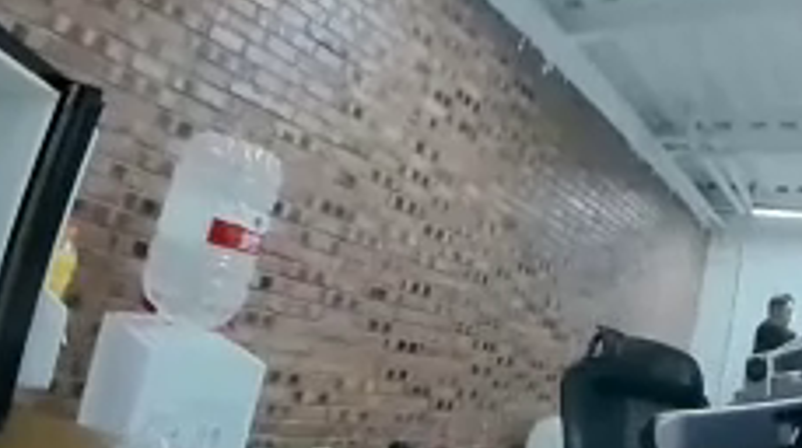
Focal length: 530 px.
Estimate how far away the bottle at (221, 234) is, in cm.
123.3
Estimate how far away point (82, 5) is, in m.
1.244
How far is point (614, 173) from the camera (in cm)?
343.2
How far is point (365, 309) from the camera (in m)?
2.011
